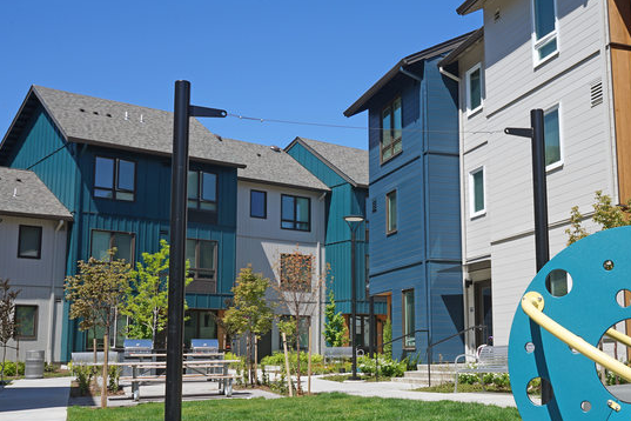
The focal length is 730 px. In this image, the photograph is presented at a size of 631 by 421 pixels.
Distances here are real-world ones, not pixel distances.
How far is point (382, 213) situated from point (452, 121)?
466 cm

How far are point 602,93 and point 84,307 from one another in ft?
51.7

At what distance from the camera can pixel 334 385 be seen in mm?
18618

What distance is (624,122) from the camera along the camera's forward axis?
14205mm

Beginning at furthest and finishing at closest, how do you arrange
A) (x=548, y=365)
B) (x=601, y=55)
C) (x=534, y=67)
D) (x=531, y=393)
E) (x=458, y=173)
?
(x=458, y=173) → (x=534, y=67) → (x=601, y=55) → (x=531, y=393) → (x=548, y=365)

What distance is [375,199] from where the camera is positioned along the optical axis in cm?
2603

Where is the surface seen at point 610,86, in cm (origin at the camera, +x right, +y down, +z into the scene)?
(597, -252, 1436)

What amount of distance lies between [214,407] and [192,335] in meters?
20.3

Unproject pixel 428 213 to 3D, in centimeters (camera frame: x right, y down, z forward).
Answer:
(338, 9, 2160)

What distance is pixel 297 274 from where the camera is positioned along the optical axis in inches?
1280

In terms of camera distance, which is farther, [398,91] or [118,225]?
[118,225]

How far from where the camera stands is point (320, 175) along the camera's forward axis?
39.1 meters

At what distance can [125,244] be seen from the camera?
30.8 meters

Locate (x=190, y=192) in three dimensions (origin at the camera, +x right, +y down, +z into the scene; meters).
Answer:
(-5.55, -0.80, 33.47)

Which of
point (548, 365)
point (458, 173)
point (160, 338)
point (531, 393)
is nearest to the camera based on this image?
point (548, 365)

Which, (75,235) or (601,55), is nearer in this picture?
(601,55)

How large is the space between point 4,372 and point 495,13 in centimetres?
1834

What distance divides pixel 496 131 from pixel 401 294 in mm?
6932

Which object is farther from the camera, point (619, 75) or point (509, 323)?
point (509, 323)

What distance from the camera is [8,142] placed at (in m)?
37.1

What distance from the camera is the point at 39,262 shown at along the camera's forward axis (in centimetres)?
2957

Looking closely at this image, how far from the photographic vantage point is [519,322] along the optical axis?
16.1ft

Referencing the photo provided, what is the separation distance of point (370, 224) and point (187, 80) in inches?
774
